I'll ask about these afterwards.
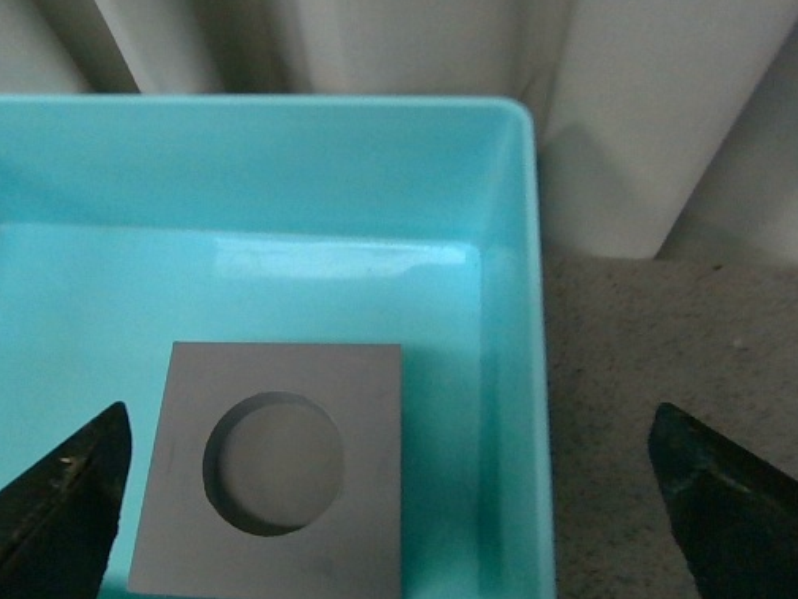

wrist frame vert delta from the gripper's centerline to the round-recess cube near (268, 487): 11 centimeters down
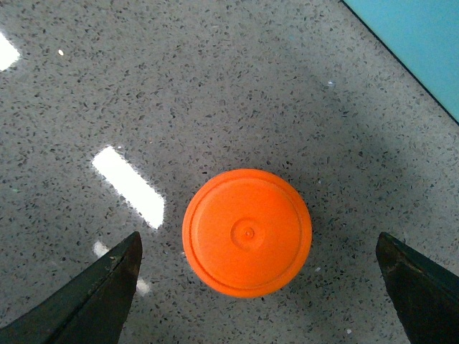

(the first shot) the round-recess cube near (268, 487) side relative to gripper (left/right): left
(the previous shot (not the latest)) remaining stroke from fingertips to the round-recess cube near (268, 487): 8 centimeters
